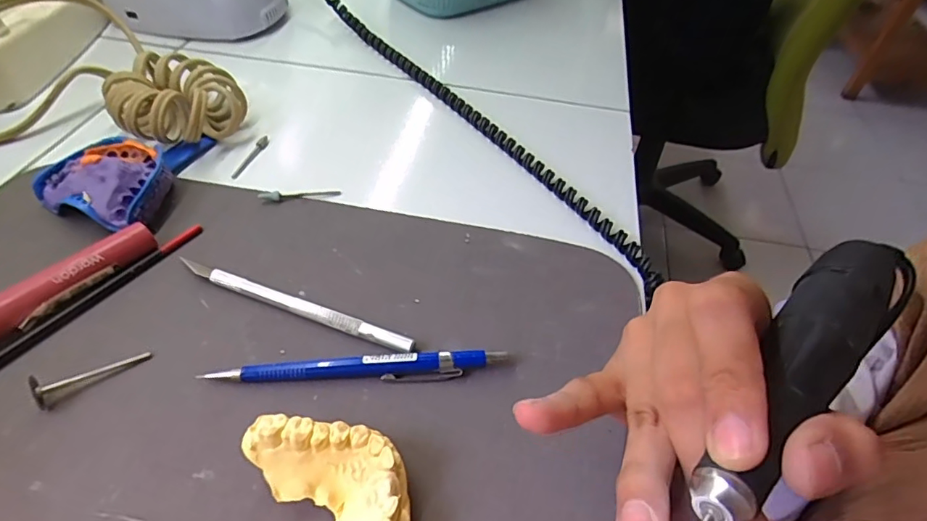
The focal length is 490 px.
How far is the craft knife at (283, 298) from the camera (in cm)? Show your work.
Opposite edges: (188, 267), (414, 348)
Physical span across the line of sight ≈ 12.3 cm
Span in pixels = sqrt((414 - 188)^2 + (348 - 267)^2) = 240 px
Depth = focal length * physical span / span in pixels = 490 * 12.3 / 240 = 25.1 cm
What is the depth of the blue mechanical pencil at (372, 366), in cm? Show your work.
Opposite edges: (197, 375), (509, 358)
Physical span across the line of sight ≈ 14.5 cm
Span in pixels = sqrt((509 - 197)^2 + (375 - 358)^2) = 312 px
Depth = focal length * physical span / span in pixels = 490 * 14.5 / 312 = 22.8 cm
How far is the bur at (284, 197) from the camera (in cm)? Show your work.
Opposite edges: (257, 196), (339, 195)
Physical span across the line of sight ≈ 5.1 cm
Span in pixels = sqrt((339 - 257)^2 + (196 - 195)^2) = 82 px
Depth = focal length * physical span / span in pixels = 490 * 5.1 / 82 = 30.5 cm
